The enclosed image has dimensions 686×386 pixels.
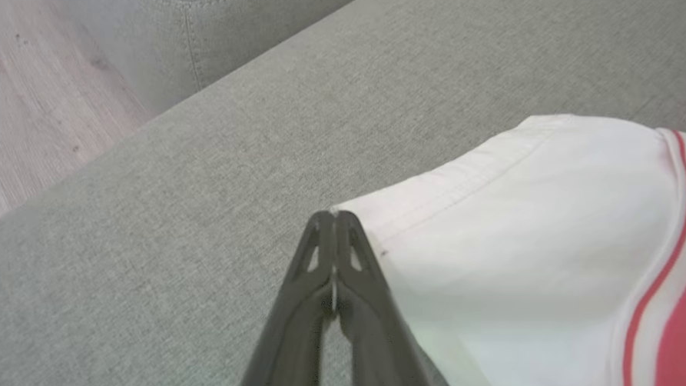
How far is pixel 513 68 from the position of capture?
20.2 cm

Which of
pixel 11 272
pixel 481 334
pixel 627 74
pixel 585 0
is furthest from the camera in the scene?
pixel 585 0

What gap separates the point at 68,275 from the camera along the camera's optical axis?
161 mm

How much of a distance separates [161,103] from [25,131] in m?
0.46

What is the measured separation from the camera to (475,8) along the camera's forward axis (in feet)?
0.76

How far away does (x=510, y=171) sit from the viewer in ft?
0.52

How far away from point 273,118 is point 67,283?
123 millimetres

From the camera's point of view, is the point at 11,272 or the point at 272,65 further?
the point at 272,65

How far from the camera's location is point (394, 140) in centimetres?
18.4

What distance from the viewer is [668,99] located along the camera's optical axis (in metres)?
0.19

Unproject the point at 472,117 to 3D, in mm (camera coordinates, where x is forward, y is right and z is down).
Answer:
(188, 64, -38)

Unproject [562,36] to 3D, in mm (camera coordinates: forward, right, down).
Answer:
(213, 125, -89)

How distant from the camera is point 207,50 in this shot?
317mm

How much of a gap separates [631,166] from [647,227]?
0.086 ft

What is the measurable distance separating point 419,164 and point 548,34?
0.390ft

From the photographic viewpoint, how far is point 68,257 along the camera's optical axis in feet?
0.55

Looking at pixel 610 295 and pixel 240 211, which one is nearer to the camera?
pixel 610 295

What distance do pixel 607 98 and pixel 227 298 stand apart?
207 millimetres

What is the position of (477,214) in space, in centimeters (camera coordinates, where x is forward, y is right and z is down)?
(14.8, 5.3, 0.9)

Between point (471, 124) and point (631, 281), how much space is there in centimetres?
9.3

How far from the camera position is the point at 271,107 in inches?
7.99

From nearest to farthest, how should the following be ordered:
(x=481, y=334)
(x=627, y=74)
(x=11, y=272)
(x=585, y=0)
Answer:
1. (x=481, y=334)
2. (x=11, y=272)
3. (x=627, y=74)
4. (x=585, y=0)
